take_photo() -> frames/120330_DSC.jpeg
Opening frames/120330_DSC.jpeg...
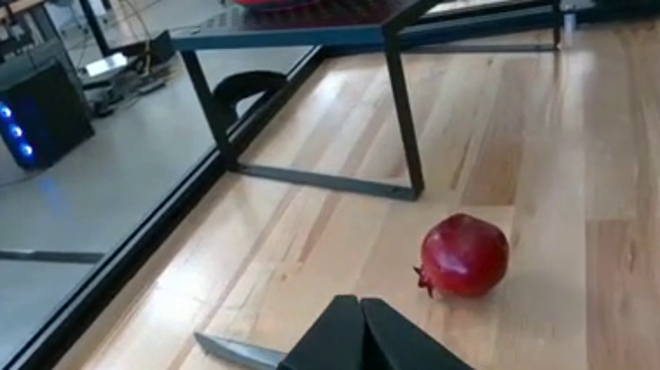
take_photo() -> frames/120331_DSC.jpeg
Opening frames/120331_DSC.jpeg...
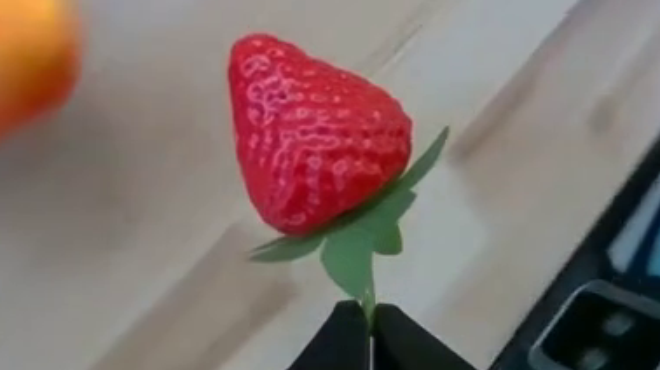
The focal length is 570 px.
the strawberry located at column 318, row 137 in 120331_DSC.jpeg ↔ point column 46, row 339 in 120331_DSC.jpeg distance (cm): 7.9
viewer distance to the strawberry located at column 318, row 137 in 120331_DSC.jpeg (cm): 9.4
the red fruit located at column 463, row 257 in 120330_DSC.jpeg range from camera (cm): 30.6
